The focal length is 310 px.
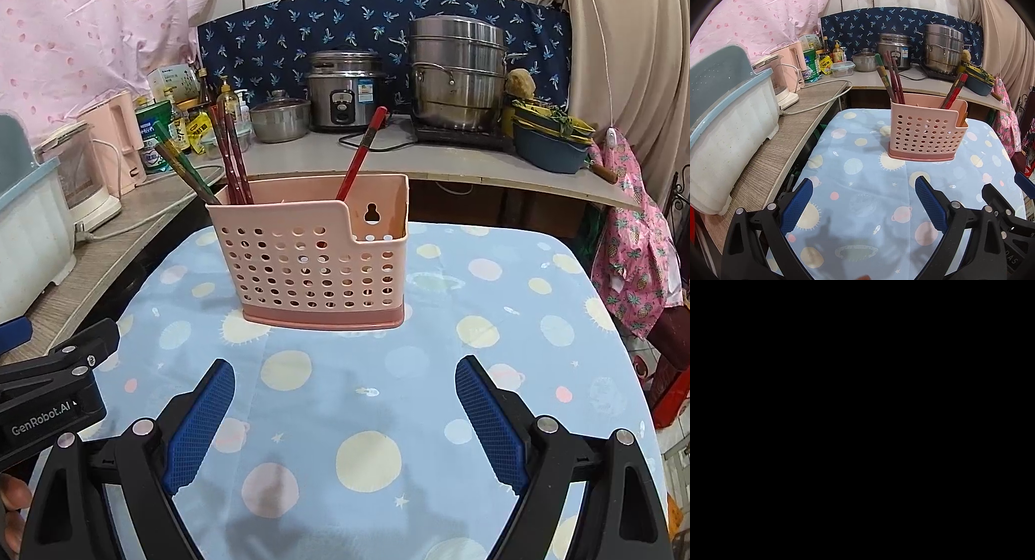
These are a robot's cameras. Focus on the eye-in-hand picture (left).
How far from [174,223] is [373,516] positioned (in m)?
0.615

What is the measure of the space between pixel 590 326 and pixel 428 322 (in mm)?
214

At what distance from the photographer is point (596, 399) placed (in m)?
0.216

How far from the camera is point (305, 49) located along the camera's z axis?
2.977 feet

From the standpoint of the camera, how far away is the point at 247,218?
0.853 feet

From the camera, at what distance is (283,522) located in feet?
0.583

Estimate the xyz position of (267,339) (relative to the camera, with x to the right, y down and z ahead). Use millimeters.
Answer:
(-85, 65, 323)

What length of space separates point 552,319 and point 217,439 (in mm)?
381

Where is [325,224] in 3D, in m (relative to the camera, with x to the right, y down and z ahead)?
(-0.016, -0.046, 0.254)

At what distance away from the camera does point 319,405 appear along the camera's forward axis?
0.259 metres

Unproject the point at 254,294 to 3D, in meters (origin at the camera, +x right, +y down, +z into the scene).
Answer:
(-0.098, 0.015, 0.323)

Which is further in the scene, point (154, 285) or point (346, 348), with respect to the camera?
point (154, 285)

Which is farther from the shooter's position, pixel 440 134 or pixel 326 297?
pixel 440 134

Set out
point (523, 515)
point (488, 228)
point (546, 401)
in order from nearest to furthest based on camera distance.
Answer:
point (523, 515), point (546, 401), point (488, 228)

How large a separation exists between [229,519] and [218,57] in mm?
1404

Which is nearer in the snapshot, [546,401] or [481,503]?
[481,503]

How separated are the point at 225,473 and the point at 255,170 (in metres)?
0.626

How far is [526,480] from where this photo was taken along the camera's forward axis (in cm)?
5.4

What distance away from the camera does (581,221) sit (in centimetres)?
69.1

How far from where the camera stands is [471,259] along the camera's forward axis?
40.6 centimetres

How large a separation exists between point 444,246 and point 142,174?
28.50 inches

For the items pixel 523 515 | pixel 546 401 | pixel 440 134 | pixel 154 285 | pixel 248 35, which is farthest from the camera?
pixel 248 35

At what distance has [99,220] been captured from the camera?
1.477ft
